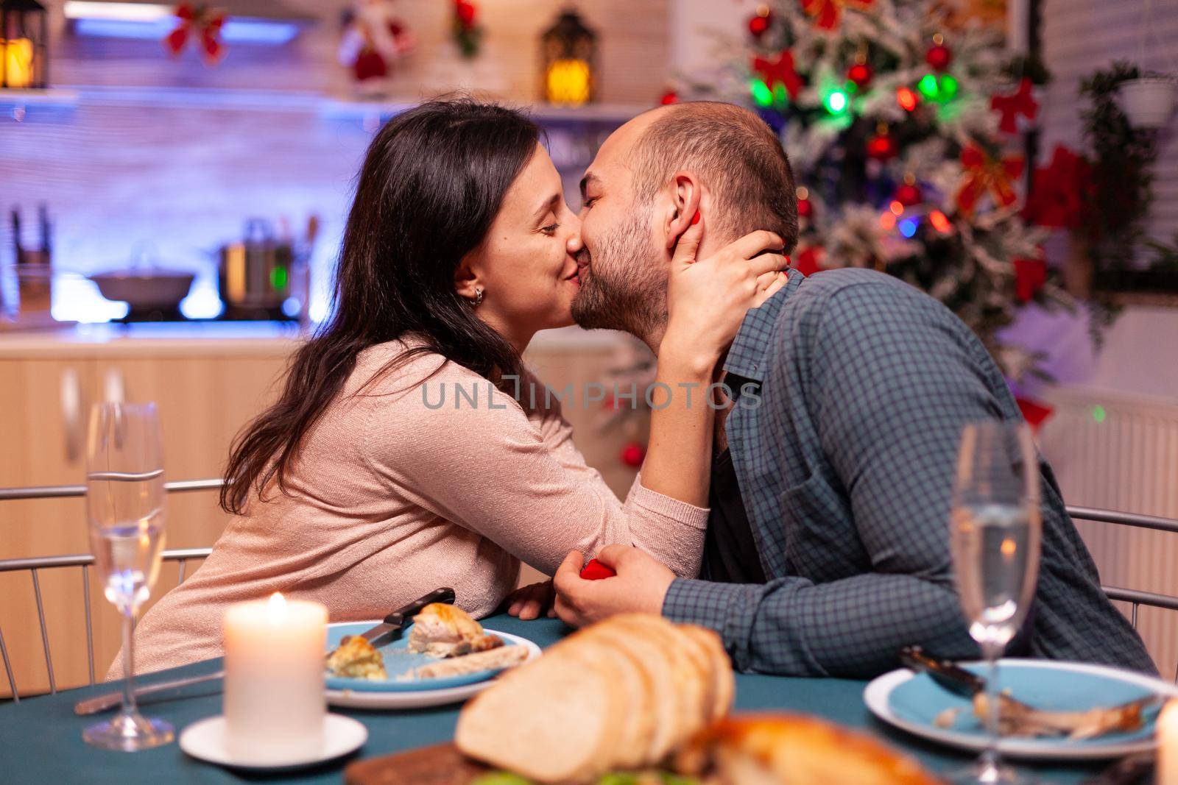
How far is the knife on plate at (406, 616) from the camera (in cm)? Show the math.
Opposite edges: (366, 640), (453, 589)
Real size ≈ 10.0 cm
Size in pixels = √((453 - 366)² + (640 - 589)²) = 101 px
Focal length ≈ 1140 px
Depth = focal length · real size / size in pixels = 1140 · 10.0 / 101 = 112.9 cm
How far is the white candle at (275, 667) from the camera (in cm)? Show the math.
Opposite edges: (276, 593), (272, 761)
Real size ≈ 11.9 cm
Size in pixels = √((276 - 272)² + (761 - 593)²) = 168 px
Depth = focal length · real size / size in pixels = 1140 · 11.9 / 168 = 80.8 cm
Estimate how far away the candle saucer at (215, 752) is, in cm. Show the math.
Opposite edges: (178, 745), (367, 740)
Real size ≈ 14.0 cm
Size in pixels = √((367 - 178)² + (745 - 740)²) = 189 px
Depth = focal length · real size / size in pixels = 1140 · 14.0 / 189 = 84.4 cm
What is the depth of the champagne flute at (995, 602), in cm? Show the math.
Opposite edges: (995, 421), (995, 784)
Real size ≈ 24.3 cm
Size in pixels = 784 - 421 = 363 px
Depth = focal length · real size / size in pixels = 1140 · 24.3 / 363 = 76.3 cm
